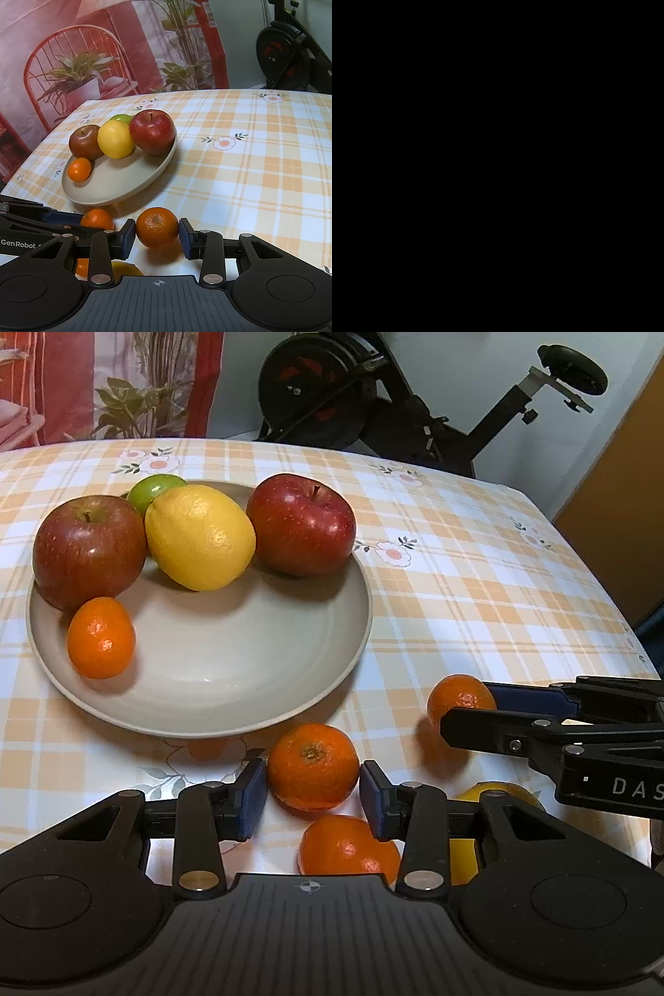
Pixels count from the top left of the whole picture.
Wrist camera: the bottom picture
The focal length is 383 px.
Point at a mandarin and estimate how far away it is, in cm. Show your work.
Pixel: (312, 766)
Opposite edges: (310, 812), (316, 723)
Size in the image = sqrt((316 - 310)^2 + (812 - 723)^2) = 89 px
True size: about 3.6 cm
Distance = focal length * true size / size in the image = 383 * 3.6 / 89 = 15.5 cm
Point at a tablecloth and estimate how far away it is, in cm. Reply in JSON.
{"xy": [472, 598], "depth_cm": 28.5}
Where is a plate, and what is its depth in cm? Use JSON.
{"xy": [217, 690], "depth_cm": 18.7}
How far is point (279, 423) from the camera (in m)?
1.172
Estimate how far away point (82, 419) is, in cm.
48.2
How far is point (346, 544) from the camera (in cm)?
21.3
